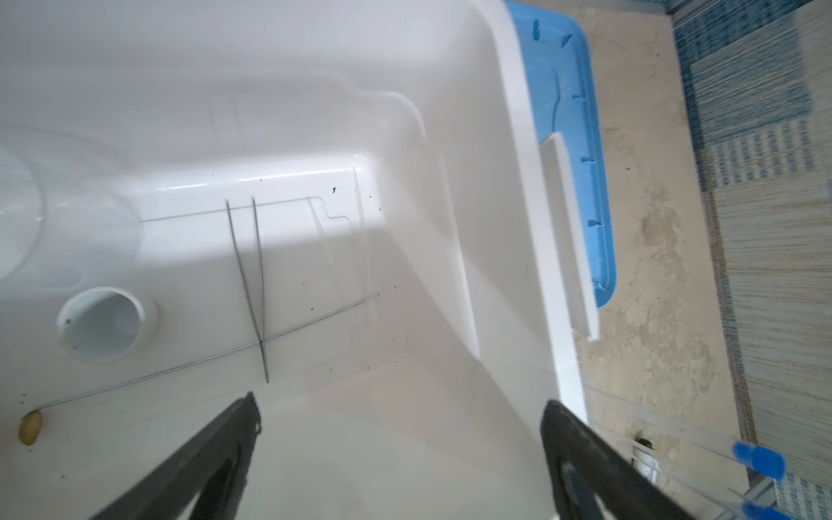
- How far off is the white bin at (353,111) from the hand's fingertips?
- 16.6 cm
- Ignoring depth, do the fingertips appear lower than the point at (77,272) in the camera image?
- yes
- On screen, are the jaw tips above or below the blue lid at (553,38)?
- below
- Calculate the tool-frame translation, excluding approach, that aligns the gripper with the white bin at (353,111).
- left by 2.6 cm, up by 7.9 cm
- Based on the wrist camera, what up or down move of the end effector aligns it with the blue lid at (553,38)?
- up by 14.6 cm
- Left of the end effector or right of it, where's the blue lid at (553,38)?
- right
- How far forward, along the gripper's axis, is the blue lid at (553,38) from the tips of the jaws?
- 36.9 cm
